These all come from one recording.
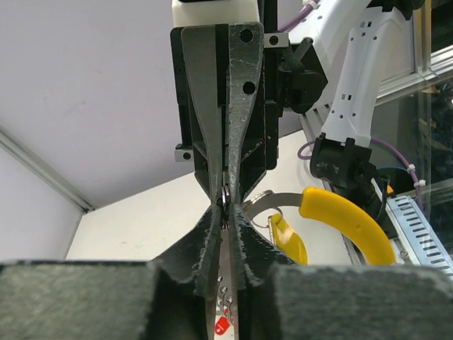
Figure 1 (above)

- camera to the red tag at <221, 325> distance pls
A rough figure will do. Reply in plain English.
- The photo places the red tag at <221, 325> at a depth of 50 cm.
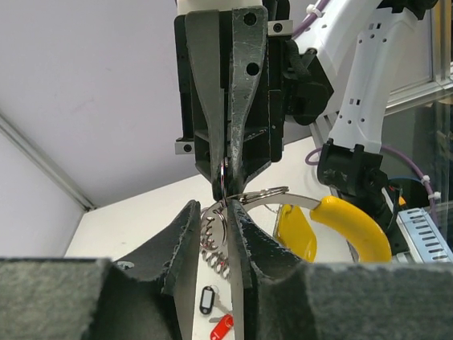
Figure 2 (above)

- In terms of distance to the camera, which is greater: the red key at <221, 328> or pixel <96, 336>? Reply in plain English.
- Comparing pixel <96, 336> and the red key at <221, 328>, the more distant object is the red key at <221, 328>.
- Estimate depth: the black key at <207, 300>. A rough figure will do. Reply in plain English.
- From where the picture was taken, the black key at <207, 300> is about 54 cm away.
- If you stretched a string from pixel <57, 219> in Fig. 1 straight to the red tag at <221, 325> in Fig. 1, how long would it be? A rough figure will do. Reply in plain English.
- The distance from pixel <57, 219> in Fig. 1 to the red tag at <221, 325> in Fig. 1 is 63 cm.
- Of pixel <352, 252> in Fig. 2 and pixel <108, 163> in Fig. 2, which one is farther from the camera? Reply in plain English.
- Of pixel <108, 163> in Fig. 2 and pixel <352, 252> in Fig. 2, the more remote from the camera is pixel <108, 163> in Fig. 2.
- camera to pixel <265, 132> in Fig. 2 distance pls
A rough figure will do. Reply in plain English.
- Seen from the camera, pixel <265, 132> in Fig. 2 lies at a depth of 21 cm.
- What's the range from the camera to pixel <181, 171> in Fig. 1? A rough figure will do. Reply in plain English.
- The camera's distance to pixel <181, 171> in Fig. 1 comes out to 89 cm.
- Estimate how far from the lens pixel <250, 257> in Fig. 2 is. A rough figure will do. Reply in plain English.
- From where the picture was taken, pixel <250, 257> in Fig. 2 is about 8 cm away.
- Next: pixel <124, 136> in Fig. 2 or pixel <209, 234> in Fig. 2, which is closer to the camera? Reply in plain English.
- Looking at pixel <124, 136> in Fig. 2 and pixel <209, 234> in Fig. 2, the camera sits closer to pixel <209, 234> in Fig. 2.
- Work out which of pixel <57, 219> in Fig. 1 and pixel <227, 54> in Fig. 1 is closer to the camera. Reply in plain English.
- Looking at pixel <57, 219> in Fig. 1 and pixel <227, 54> in Fig. 1, the camera sits closer to pixel <227, 54> in Fig. 1.
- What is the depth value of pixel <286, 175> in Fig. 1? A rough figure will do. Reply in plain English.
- The estimated depth of pixel <286, 175> in Fig. 1 from the camera is 67 cm.
